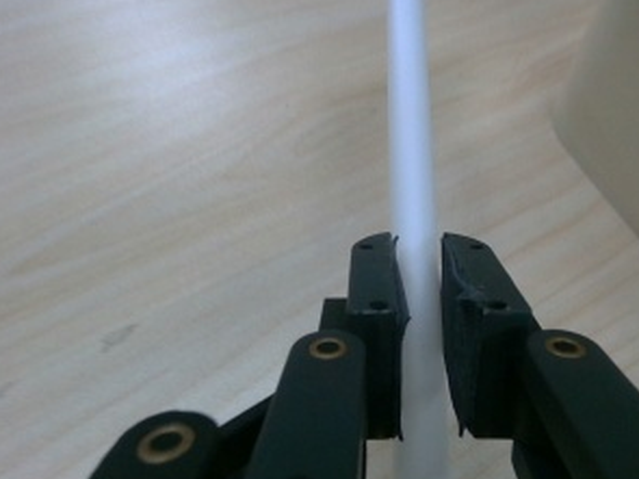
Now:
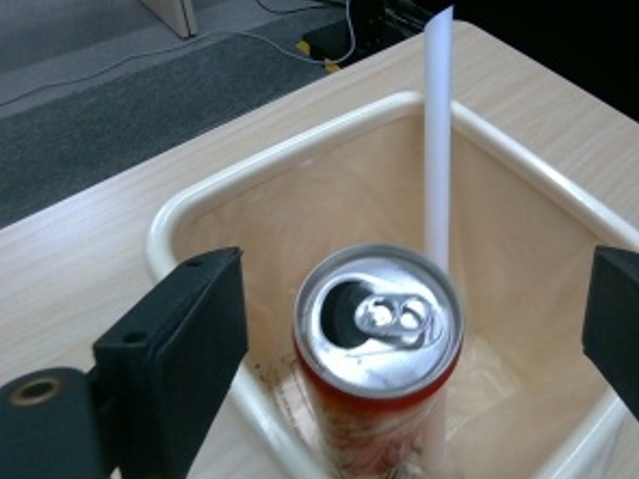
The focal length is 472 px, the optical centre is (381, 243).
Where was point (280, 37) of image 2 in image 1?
out of view
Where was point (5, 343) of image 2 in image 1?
[221, 21]
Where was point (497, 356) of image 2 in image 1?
out of view
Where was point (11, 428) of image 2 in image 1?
on the gripper
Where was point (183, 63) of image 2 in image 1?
out of view
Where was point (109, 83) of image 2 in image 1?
out of view
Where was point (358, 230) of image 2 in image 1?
out of view
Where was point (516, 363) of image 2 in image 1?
out of view
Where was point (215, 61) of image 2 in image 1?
out of view
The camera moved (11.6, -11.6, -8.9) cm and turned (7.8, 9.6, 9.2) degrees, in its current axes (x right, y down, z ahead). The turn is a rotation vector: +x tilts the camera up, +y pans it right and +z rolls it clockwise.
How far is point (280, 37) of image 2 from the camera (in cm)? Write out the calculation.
Match in image 1: out of view, so can't triangulate
Depth ≈ 159.2 cm
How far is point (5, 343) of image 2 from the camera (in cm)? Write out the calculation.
Match in image 1: (221, 21)
Lens distortion: small
With the camera's turn undone = (221, 21) rotated by (-7.8, -9.6, -9.2) degrees = (107, 116)
Shift in y = 116 - 343 = -227 px
Pixels from centre = 116 - 243 = -127 px
Depth = (focal length × move down - pixels from centre × move ahead) / shift = (472 × (-11.6) - (-127) × (-8.9)) / (-227) = (-5475.2 - 1130.3) / (-227) = -6605.5 / (-227) = 29.1 cm
